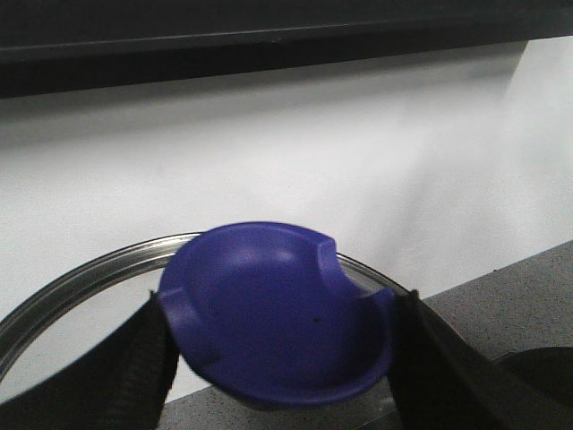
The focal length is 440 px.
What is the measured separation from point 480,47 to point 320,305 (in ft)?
1.213

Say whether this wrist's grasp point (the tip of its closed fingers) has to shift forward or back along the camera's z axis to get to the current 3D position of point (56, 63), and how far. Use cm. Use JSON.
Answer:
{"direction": "forward", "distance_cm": 8.1}

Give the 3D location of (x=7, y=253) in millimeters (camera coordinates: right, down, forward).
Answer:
(-178, 36, 284)

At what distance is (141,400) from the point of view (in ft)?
0.275

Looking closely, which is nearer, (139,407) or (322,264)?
(139,407)

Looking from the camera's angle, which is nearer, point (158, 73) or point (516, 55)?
point (158, 73)

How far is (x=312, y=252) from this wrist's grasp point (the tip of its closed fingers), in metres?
0.025

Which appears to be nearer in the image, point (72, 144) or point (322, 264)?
point (322, 264)

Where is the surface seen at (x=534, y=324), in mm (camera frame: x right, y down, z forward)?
(271, 139, 488)

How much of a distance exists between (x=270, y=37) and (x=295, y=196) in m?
0.166

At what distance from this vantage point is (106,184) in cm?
29.7

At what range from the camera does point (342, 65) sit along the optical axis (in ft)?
1.138

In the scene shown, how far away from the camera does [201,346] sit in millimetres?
99

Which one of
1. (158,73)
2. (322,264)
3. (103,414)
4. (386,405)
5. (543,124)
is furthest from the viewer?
(543,124)

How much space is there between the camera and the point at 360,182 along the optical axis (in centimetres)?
40.6

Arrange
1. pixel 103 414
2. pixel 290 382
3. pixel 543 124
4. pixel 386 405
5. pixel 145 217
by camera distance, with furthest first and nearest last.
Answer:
pixel 543 124, pixel 386 405, pixel 145 217, pixel 290 382, pixel 103 414

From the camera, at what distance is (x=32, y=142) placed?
0.266 m

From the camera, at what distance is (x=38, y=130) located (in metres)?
0.265

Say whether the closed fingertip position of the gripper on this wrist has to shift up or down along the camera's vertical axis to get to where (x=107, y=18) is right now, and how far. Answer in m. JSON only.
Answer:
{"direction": "up", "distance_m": 0.115}

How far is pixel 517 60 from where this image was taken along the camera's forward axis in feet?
1.428

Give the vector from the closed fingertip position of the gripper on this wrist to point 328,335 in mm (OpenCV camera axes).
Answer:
(11, 3, -2)

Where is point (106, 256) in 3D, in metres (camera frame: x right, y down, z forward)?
(-0.073, 0.024, 0.180)

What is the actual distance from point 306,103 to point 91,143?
15.8cm

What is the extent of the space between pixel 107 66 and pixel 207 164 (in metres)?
0.125

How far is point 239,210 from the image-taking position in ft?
1.161

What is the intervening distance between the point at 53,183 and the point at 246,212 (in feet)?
0.460

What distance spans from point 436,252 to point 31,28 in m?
0.442
